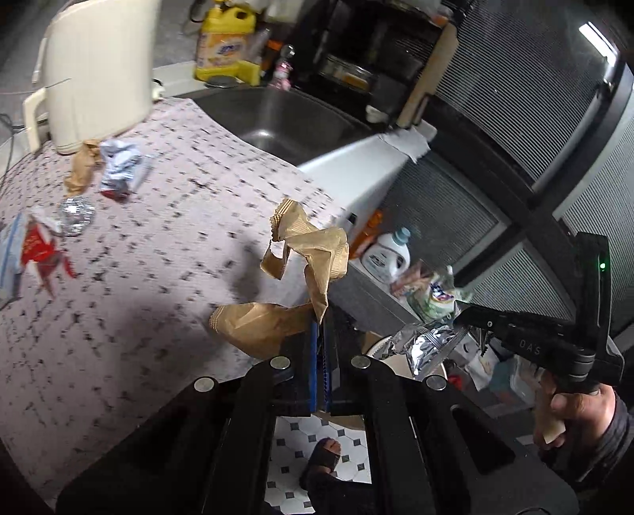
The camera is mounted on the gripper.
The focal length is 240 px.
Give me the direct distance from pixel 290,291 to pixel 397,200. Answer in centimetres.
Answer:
74.9 centimetres
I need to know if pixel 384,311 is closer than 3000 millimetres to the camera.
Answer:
yes
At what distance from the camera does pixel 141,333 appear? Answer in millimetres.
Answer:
150 millimetres
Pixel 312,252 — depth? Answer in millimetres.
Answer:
120 millimetres
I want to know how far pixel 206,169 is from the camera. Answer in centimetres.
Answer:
27.4 centimetres
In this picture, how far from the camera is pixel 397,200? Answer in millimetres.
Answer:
866 millimetres
